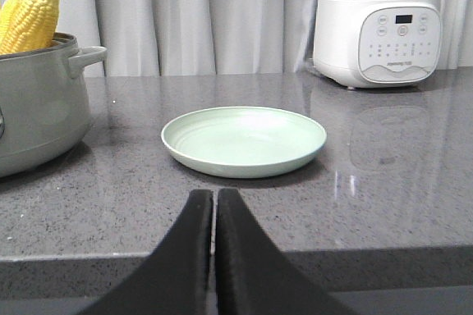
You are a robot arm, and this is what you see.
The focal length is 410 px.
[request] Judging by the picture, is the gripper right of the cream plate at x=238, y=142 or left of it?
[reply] left
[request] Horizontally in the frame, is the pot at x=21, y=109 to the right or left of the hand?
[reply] left
